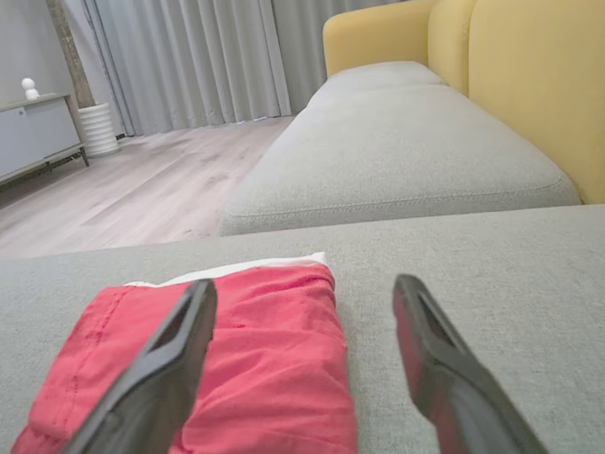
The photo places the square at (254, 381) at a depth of 20.9 centimeters.
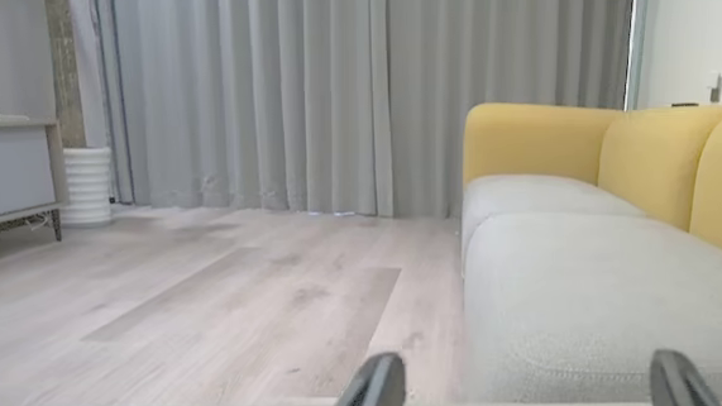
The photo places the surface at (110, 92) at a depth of 399.6 centimeters.
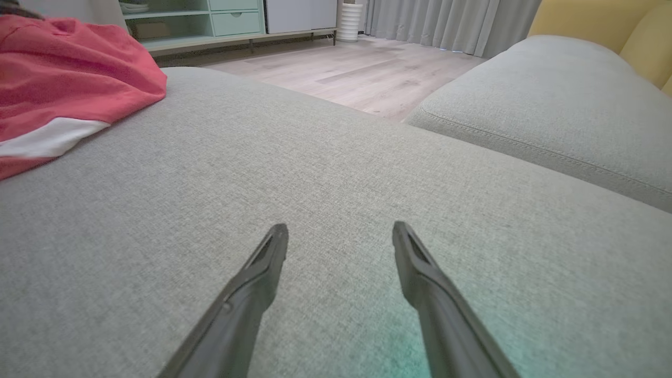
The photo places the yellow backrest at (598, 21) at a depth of 164.9 centimeters.
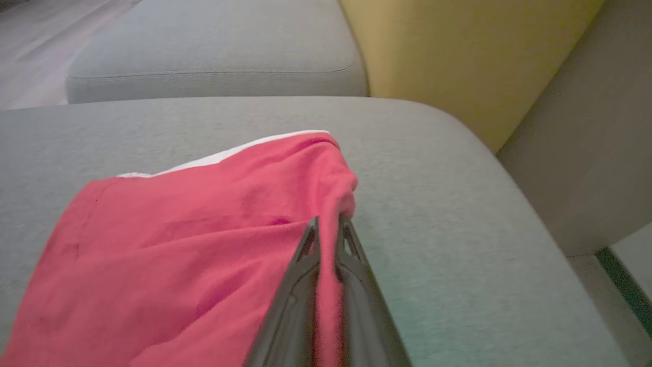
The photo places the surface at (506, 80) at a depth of 40.7 centimeters.
